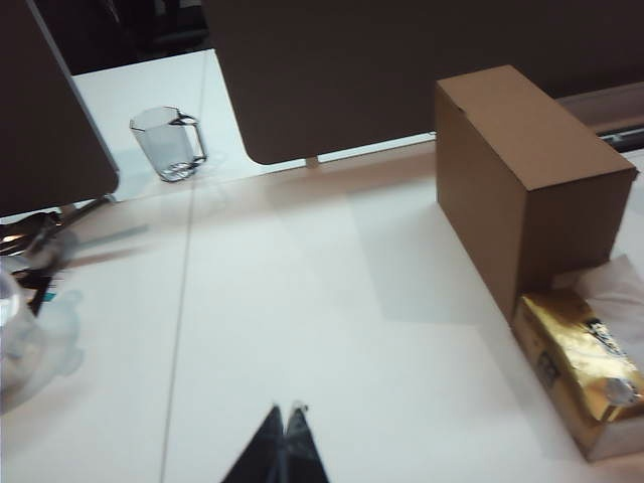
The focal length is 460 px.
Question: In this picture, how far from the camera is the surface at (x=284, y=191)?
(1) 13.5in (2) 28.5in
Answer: (2)

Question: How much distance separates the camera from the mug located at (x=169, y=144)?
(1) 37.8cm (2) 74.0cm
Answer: (2)

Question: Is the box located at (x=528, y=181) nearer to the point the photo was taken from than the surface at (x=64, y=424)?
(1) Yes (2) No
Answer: (1)

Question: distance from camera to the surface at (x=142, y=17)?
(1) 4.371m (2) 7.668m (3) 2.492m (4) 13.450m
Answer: (3)

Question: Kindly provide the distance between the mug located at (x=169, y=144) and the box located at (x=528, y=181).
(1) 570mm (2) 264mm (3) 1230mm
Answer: (1)

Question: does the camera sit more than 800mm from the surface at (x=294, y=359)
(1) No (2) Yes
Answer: (1)

